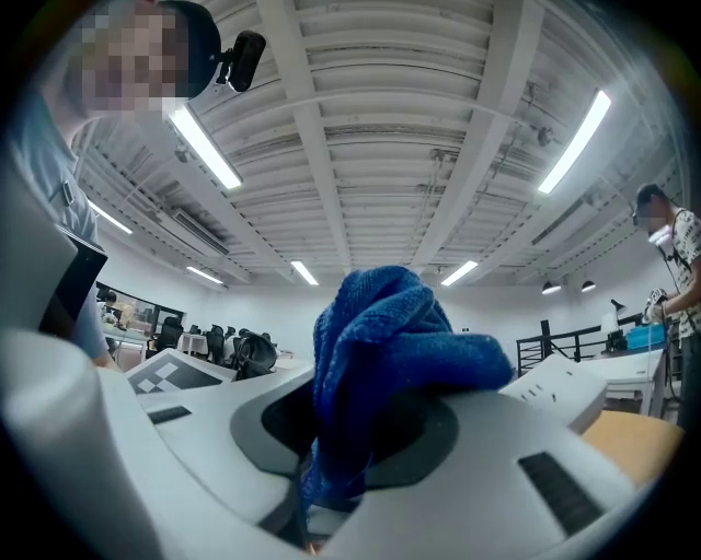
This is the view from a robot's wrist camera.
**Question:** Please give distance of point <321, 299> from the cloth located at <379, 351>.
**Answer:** 4.0 m.

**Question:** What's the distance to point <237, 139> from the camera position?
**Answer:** 1.2 m.

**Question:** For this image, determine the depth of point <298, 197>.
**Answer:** 2.1 m.

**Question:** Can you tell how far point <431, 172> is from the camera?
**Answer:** 1.6 m.

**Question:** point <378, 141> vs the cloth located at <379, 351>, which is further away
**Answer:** Point <378, 141>.

